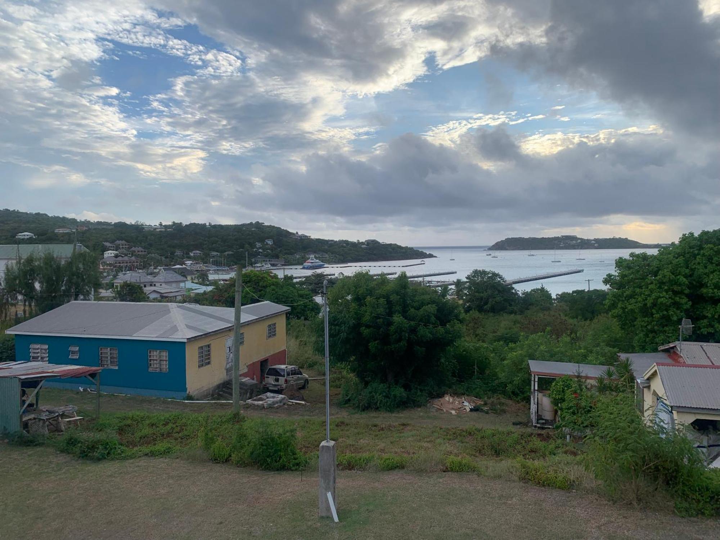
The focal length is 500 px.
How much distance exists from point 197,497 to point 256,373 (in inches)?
652

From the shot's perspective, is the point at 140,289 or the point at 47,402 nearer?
the point at 47,402

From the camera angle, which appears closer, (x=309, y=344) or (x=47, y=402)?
(x=47, y=402)

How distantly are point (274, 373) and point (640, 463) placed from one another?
17.8m

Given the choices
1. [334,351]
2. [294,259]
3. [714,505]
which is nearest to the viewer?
[714,505]

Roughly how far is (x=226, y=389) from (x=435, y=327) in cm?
917

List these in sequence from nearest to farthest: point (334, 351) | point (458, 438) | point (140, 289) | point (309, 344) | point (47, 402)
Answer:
point (458, 438) → point (47, 402) → point (334, 351) → point (309, 344) → point (140, 289)

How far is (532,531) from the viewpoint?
20.6ft

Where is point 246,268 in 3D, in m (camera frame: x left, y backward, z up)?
(9.83, -42.94, 0.11)

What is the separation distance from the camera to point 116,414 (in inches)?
589

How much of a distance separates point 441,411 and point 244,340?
30.9 ft

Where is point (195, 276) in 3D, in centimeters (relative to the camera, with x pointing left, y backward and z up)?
(1746, -5272, -71)

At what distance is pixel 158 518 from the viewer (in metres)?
7.16

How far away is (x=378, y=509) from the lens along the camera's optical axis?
711 centimetres

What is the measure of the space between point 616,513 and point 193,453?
8.06 meters

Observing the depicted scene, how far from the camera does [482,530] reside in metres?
6.32

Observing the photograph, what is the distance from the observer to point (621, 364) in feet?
51.9

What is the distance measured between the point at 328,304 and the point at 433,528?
1646 centimetres

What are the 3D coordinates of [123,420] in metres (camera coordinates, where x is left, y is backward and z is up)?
(6.81, -14.30, -4.33)

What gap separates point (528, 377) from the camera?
64.7 feet

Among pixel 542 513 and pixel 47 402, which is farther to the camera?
pixel 47 402

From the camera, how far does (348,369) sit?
73.6ft

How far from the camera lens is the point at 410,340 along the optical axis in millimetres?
20734
